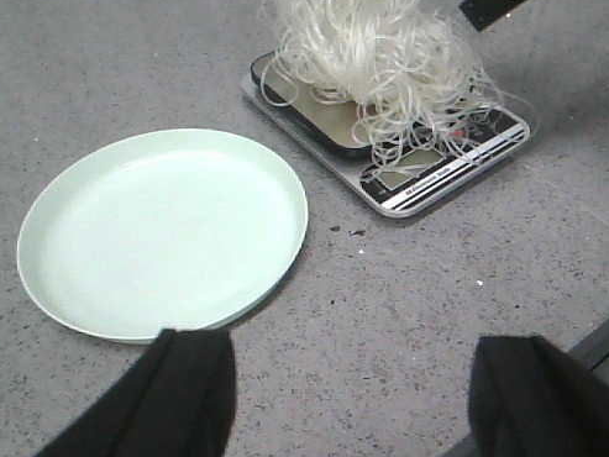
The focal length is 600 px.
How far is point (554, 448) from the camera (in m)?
0.08
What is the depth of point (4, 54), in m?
0.57
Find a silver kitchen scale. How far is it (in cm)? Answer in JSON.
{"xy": [398, 189], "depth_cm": 41.7}
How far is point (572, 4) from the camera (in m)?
0.63
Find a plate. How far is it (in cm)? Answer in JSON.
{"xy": [173, 229], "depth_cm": 41.4}
